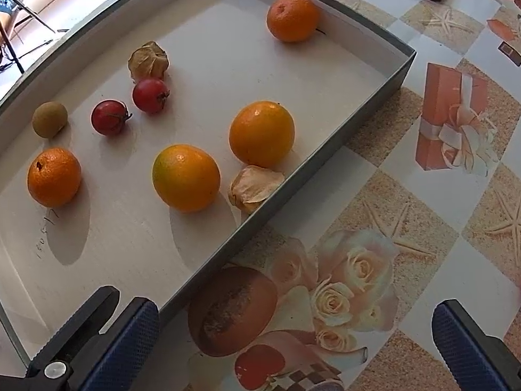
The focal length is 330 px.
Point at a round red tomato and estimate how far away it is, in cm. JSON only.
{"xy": [149, 92], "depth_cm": 18.2}
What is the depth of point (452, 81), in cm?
20.9
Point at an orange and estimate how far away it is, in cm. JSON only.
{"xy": [185, 174], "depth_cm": 15.2}
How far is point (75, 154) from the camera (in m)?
0.188
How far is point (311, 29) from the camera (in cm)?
20.1
